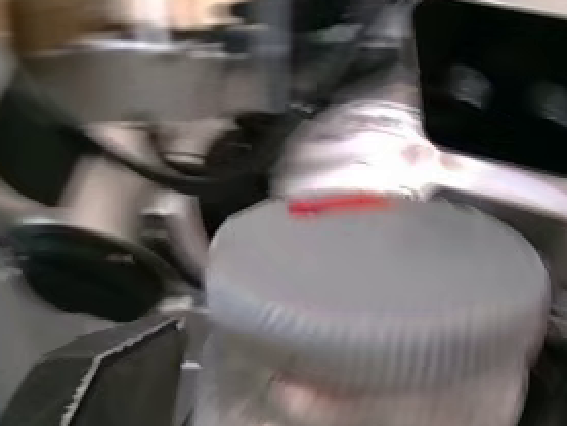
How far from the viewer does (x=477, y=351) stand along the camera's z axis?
0.096m

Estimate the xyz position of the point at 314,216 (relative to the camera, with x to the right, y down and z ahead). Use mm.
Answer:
(6, 1, 143)

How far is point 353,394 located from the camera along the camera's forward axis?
0.314 feet

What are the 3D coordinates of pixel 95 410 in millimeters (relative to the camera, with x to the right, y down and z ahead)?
(-17, 18, 75)

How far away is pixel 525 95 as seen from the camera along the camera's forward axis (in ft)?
0.481

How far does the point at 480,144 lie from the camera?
159mm

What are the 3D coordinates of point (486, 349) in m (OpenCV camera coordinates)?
(0.025, 0.017, 0.097)

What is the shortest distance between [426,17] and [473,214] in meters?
0.036

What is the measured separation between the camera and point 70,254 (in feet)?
0.986

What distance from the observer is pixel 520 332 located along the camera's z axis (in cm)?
10.1

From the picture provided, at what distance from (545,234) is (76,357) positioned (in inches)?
4.15

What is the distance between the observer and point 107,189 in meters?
0.307

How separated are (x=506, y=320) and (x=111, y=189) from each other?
228mm

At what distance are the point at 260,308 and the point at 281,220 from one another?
0.125 ft

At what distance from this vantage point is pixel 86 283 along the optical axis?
1.014ft

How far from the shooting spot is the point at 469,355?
95mm
